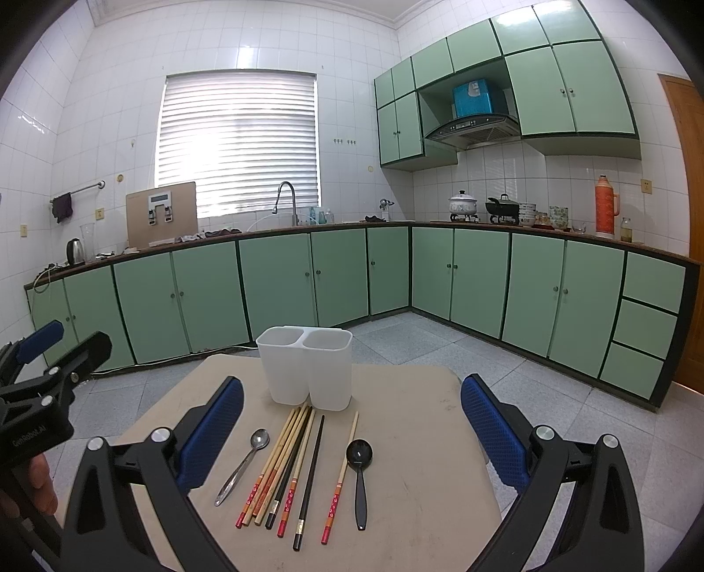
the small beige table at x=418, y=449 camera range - 33 cm
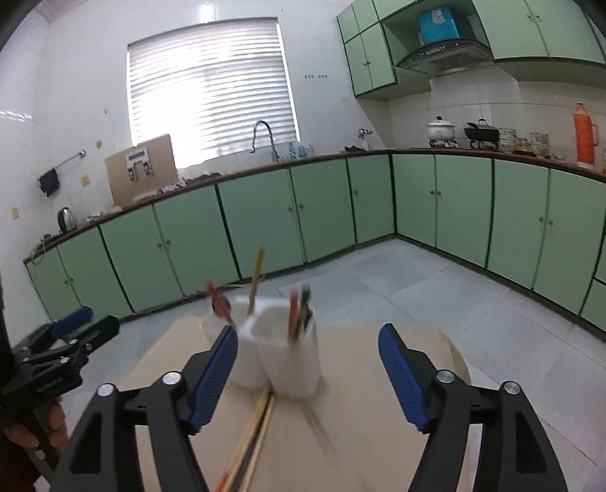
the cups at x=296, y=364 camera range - 27 cm
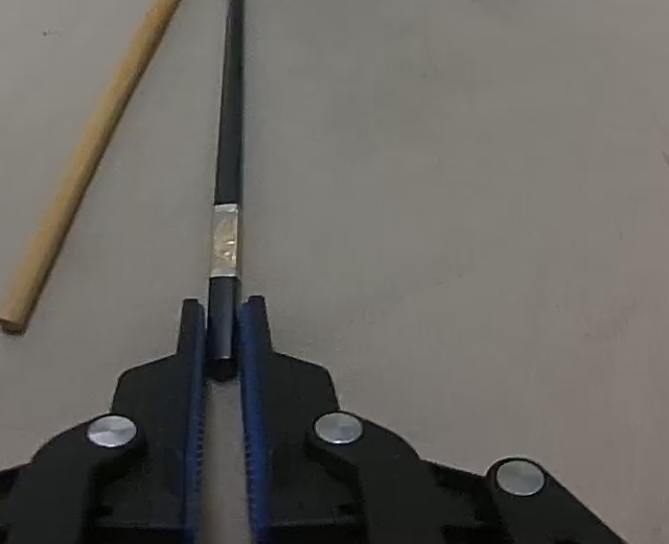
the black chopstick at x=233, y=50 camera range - 17 cm
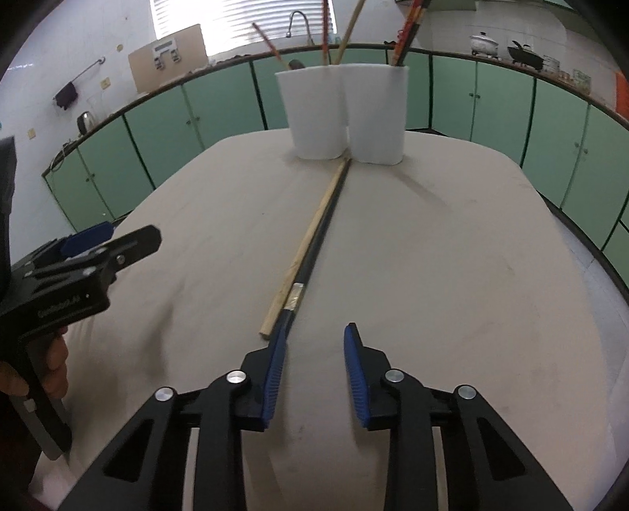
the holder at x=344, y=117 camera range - 25 cm
